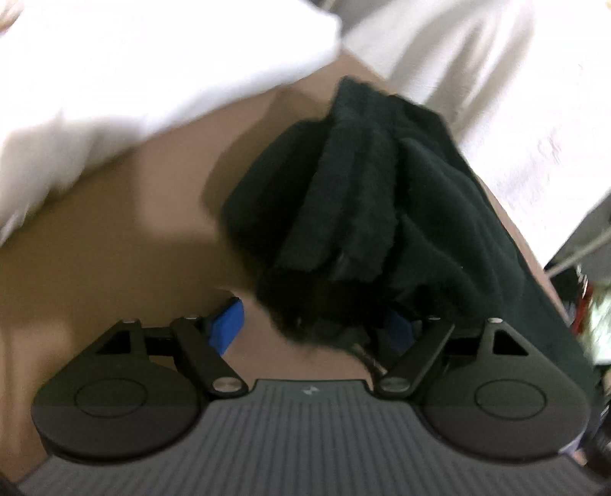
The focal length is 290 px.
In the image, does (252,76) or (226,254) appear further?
(252,76)

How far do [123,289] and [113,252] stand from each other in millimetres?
22

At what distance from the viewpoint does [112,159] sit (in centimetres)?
15.3

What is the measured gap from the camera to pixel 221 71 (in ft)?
0.604

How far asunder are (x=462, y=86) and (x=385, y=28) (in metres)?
0.265

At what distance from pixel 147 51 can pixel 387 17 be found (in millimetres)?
726

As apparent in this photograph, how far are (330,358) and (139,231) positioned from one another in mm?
136

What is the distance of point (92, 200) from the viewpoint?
0.134 meters

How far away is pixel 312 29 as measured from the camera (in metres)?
0.229

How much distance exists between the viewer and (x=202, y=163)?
18.8cm

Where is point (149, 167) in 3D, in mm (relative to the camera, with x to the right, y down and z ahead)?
(-108, -54, 166)

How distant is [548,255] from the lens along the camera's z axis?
0.602 metres

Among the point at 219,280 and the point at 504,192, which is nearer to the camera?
the point at 219,280

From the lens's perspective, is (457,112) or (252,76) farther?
(457,112)

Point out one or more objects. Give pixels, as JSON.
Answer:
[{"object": "dark garment", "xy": [401, 213]}]

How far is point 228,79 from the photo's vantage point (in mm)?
195

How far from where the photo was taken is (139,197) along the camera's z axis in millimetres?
153

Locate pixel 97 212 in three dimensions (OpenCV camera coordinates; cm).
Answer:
(-12.5, -2.0, 13.3)
